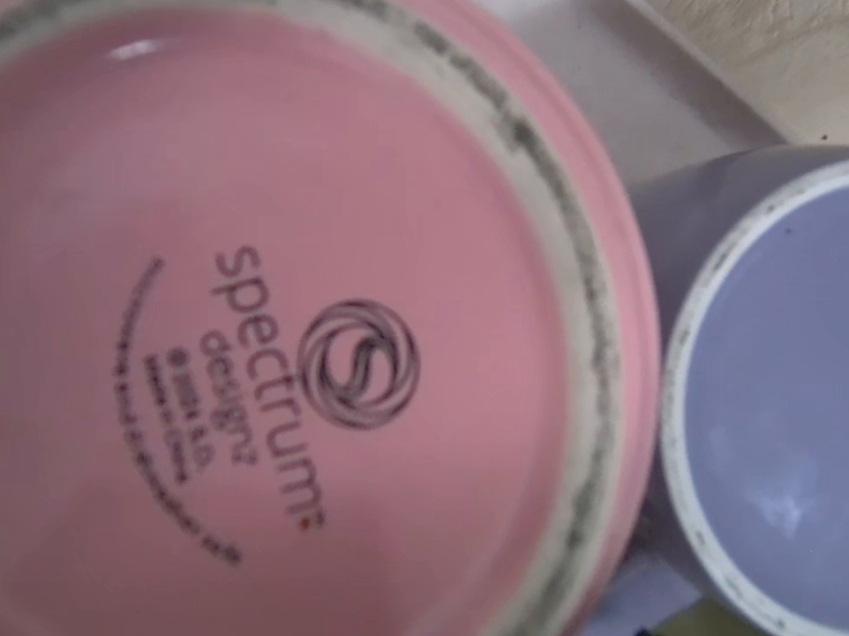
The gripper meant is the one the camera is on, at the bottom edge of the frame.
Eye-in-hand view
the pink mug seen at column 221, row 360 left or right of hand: left
